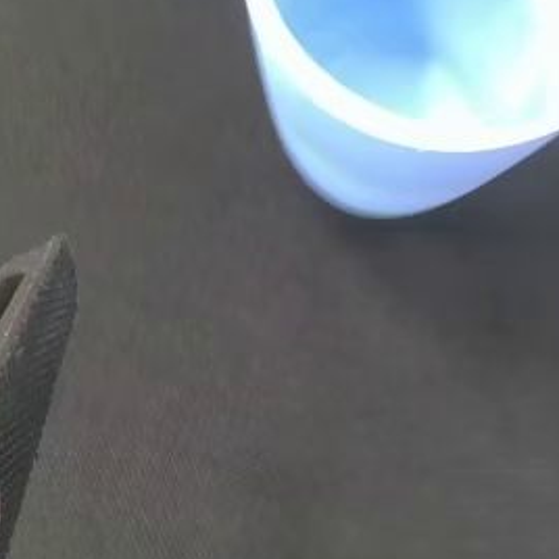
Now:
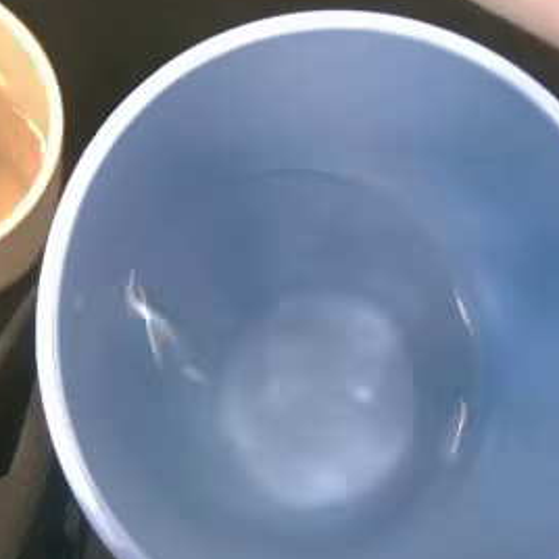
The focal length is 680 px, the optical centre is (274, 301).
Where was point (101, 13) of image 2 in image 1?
out of view
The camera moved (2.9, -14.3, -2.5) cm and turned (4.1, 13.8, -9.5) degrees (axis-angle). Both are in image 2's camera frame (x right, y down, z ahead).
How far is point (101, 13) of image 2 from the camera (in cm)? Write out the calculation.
In image 1: out of view, so can't triangulate
Depth by eye ~ 28.5 cm
